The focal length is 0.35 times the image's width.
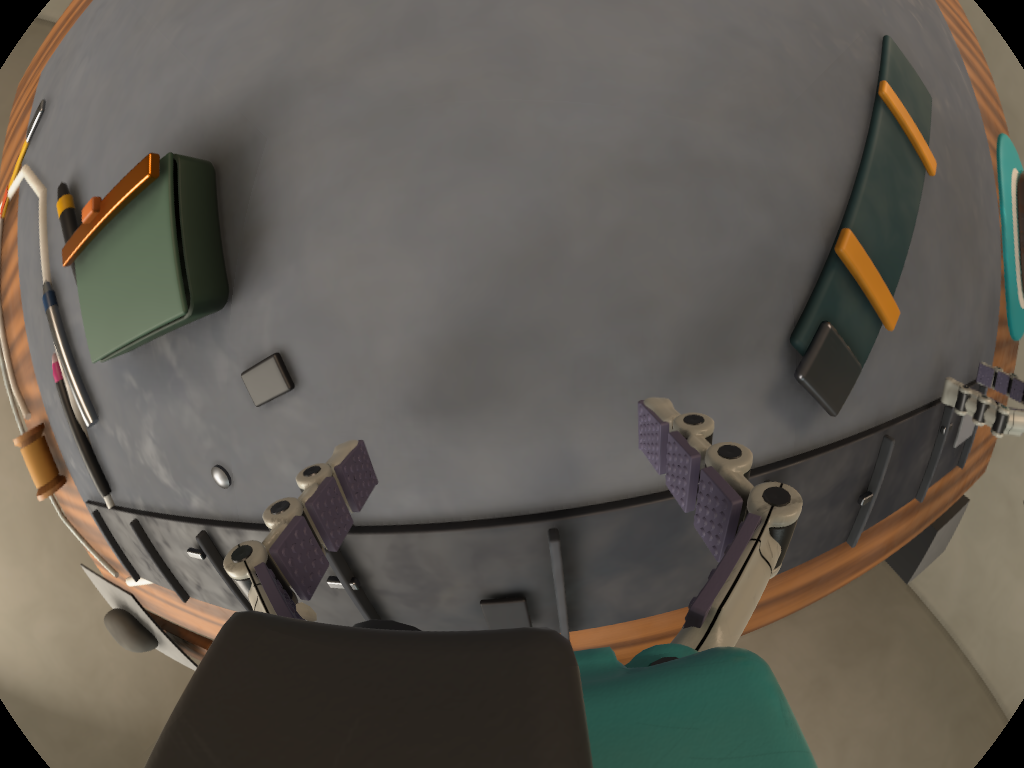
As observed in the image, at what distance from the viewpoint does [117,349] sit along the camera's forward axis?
124mm

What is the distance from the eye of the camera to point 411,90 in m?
0.12

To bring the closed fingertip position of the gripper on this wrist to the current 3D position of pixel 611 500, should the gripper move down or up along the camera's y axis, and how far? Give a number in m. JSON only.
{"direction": "down", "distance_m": 0.040}

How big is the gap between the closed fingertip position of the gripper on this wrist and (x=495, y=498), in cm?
5.8

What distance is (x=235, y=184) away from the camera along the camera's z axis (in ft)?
0.44

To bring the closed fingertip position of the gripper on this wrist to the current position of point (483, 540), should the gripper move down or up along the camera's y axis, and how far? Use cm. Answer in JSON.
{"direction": "down", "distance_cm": 6.3}

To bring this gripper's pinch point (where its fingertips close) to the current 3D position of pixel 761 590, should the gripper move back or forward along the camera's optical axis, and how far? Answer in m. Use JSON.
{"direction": "back", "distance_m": 0.092}

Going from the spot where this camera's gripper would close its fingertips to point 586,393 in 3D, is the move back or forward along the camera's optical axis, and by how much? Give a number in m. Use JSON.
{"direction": "forward", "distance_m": 0.025}

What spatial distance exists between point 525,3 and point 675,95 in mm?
88

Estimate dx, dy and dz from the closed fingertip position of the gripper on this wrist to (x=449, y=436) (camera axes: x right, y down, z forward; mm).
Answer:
(-27, 1, 32)

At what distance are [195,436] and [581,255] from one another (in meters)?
0.27

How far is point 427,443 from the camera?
0.18 meters

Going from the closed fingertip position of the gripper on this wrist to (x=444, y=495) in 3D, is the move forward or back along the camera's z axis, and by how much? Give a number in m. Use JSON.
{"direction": "forward", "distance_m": 0.044}

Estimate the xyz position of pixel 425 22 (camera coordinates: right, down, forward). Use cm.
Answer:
(-4.2, -17.7, 11.1)

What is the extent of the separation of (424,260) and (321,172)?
0.235 ft

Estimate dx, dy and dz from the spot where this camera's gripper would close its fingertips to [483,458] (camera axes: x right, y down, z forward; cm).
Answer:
(-1.0, 1.3, 3.6)

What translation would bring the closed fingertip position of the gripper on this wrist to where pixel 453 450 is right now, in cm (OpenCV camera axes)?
(-2.5, 0.9, 3.5)

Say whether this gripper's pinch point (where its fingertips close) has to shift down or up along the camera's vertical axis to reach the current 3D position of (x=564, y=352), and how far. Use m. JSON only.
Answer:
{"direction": "up", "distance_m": 0.040}

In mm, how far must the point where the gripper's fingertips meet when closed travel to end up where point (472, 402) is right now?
34

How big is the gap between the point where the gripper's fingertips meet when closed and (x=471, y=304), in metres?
0.06
